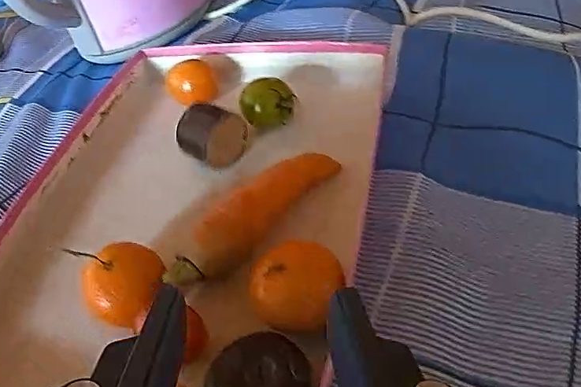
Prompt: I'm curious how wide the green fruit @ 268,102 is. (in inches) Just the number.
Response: 1.3

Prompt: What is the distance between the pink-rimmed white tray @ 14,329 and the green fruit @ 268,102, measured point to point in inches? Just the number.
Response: 7.7

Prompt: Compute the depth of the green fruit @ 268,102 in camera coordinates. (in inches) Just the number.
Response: 11.4

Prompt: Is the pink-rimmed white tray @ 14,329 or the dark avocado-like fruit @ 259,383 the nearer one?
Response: dark avocado-like fruit

